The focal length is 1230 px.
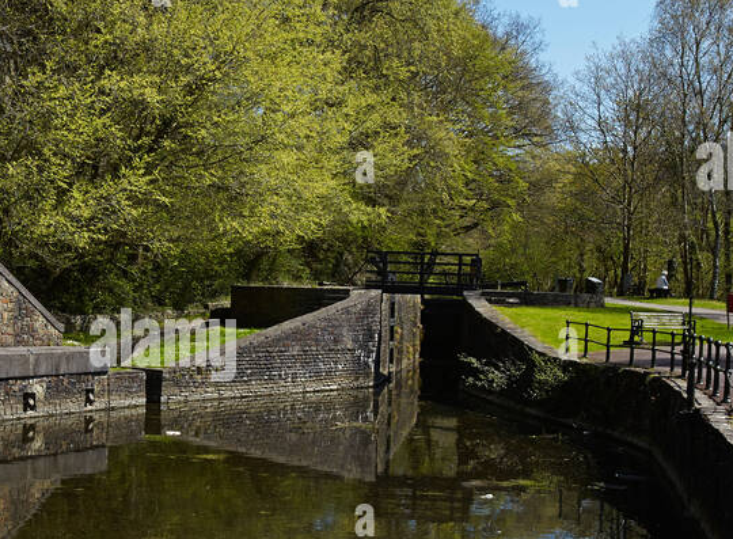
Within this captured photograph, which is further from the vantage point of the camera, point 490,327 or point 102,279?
point 490,327

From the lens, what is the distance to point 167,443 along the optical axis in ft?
65.7

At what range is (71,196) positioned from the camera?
2422 cm

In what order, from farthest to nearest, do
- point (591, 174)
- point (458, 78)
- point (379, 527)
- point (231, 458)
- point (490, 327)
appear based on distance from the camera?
point (591, 174) > point (458, 78) > point (490, 327) > point (231, 458) > point (379, 527)

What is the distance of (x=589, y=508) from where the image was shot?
16.4 metres

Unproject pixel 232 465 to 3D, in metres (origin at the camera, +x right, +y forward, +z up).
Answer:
(-1.98, 18.23, -2.92)

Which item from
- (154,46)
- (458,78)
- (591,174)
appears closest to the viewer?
(154,46)

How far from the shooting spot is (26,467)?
1670 cm

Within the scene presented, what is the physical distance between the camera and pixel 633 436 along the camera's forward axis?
23.0m

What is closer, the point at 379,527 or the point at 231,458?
the point at 379,527

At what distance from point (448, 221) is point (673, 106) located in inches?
381

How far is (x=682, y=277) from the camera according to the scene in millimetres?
54456

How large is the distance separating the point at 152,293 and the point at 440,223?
15.0 metres

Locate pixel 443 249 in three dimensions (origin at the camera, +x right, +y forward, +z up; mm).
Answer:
(2783, 47506, 701)

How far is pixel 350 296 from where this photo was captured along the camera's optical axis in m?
31.4

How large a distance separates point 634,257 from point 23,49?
1287 inches

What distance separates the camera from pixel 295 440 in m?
21.5

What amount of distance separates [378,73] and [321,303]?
30.5 ft

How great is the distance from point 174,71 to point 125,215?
345 centimetres

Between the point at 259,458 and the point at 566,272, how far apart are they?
136 ft

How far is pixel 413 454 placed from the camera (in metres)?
20.9

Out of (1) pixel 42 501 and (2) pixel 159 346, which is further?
(2) pixel 159 346

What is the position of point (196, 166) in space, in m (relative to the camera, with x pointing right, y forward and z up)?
(-3.70, 26.85, 2.24)
